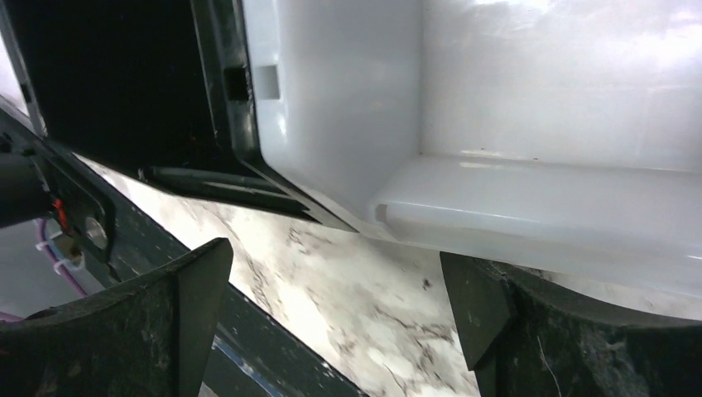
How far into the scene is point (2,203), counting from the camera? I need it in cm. ~29.6 centimetres
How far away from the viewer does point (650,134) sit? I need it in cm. ~10.8 centimetres
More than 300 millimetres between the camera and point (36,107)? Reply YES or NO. NO
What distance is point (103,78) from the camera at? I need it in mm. ~142 millimetres
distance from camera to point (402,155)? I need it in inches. ~5.2 inches
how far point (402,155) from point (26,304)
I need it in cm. ~66.3 centimetres
